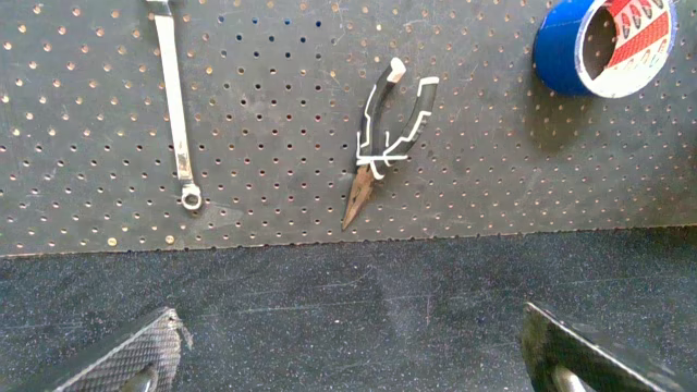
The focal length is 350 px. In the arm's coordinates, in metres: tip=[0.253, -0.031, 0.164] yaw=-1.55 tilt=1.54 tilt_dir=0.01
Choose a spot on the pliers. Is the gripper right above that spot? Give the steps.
Pliers: at (381, 142)
Going straight down, the gripper lands: below the picture
Gap right in the picture ~ 0.026 m
Gap up in the picture ~ 0.257 m
Picture right, in the arm's axes = (cos(yaw), sin(yaw)) = (cos(-1.55), sin(-1.55)) = (0.021, -1.000)
Picture up, in the arm's axes = (-sin(yaw), cos(yaw)) = (1.000, 0.021)
Move = gap right * picture right + gap up * picture up = 0.026 * (0.021, -1.000) + 0.257 * (1.000, 0.021) = (0.258, -0.021) m
New position = tip + move = (0.253, -0.031) + (0.258, -0.021) = (0.511, -0.052) m
Length of the move = sqrt(0.258**2 + (-0.021)**2) = 0.259 m
Lined up (within 0.02 m)? 0.259 >= 0.02, so no
